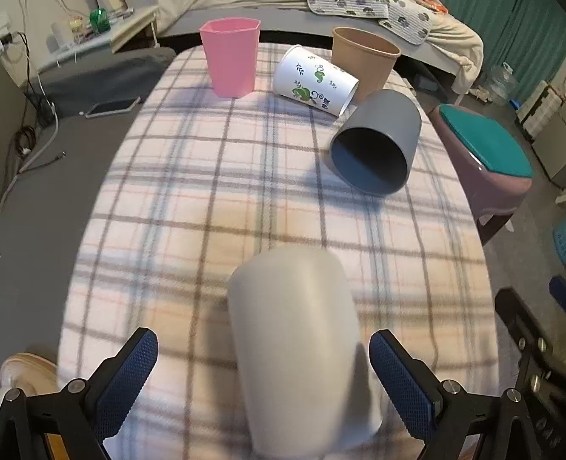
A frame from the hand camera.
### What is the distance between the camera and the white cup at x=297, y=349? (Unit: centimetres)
It's about 10.6 cm away.

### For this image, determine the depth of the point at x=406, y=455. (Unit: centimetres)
Looks like 12.6 cm.

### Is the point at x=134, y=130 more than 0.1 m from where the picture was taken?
yep

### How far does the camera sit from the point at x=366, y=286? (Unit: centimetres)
I'd say 19.2 cm.

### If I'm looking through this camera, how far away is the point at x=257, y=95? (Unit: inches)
It's 11.8 in away.

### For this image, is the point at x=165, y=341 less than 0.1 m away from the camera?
nope

